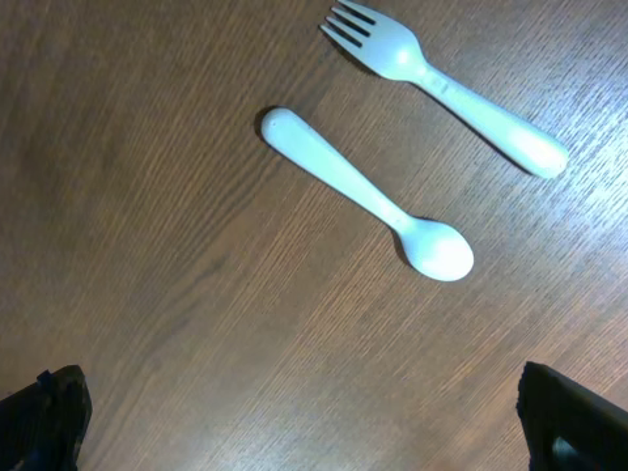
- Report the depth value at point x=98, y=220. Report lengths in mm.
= 258
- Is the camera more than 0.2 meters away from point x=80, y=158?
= Yes
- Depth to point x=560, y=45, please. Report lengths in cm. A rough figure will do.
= 23
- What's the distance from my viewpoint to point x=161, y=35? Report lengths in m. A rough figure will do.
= 0.22
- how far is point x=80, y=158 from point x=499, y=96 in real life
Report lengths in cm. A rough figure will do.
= 25
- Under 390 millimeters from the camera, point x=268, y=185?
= Yes
